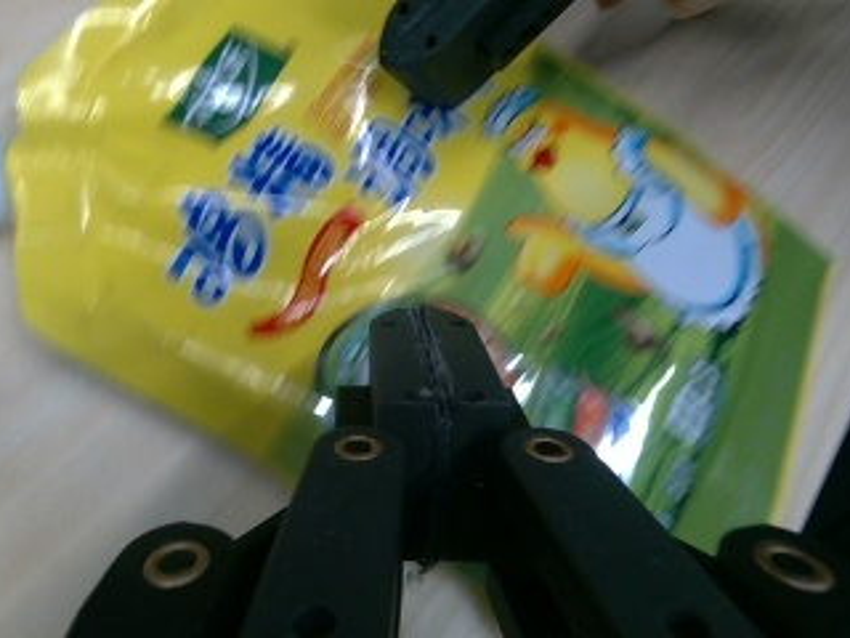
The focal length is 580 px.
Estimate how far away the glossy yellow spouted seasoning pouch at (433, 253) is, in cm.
14.6
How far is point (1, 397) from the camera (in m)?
0.128
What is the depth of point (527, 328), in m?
0.131
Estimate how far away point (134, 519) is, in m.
0.122
